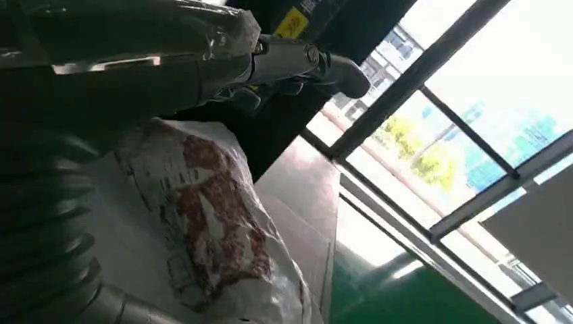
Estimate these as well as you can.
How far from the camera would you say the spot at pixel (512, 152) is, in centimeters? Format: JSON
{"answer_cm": 216.6}
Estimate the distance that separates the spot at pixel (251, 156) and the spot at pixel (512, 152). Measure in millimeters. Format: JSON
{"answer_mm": 2510}
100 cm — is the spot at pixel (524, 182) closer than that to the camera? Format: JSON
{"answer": false}
